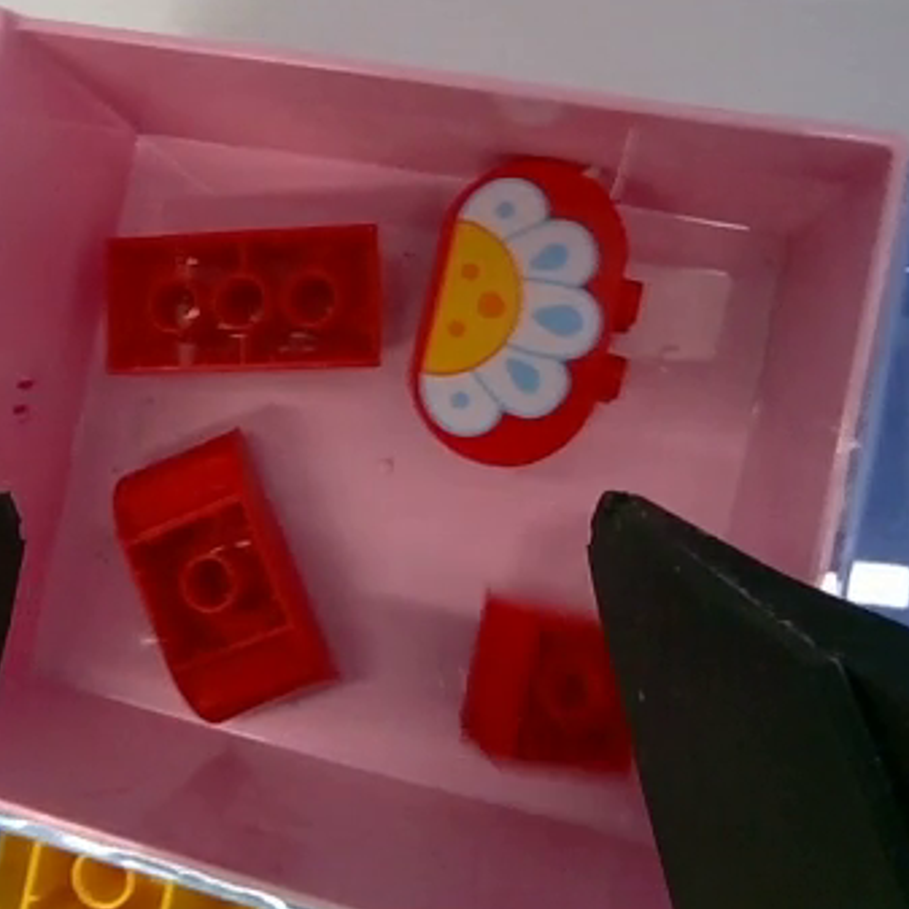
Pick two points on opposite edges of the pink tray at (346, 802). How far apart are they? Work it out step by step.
True size ~ 14.7 cm
Edges: (283, 893), (448, 79)
Size in pixels = sqrt((448 - 283)**2 + (893 - 79)**2) = 831 px
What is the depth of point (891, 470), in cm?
23.0
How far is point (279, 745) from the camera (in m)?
0.25
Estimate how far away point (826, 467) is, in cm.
17.4
